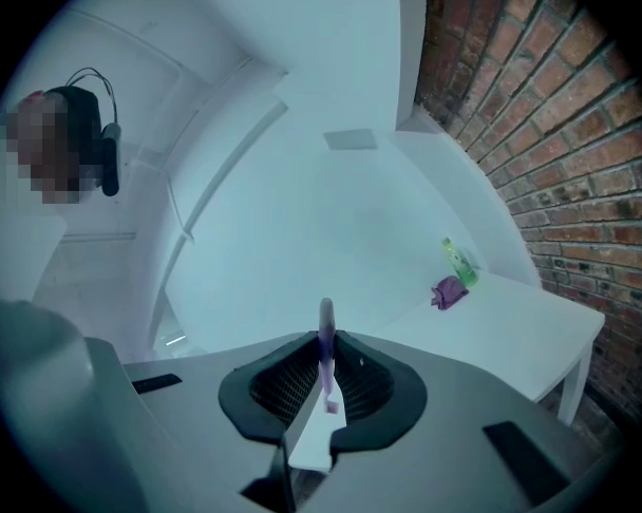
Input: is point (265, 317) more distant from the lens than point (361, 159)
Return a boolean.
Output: True
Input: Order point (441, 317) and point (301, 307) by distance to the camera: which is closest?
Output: Point (441, 317).
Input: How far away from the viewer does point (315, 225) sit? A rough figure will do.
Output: Around 76cm.
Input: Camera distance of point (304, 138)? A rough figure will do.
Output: Around 74cm.
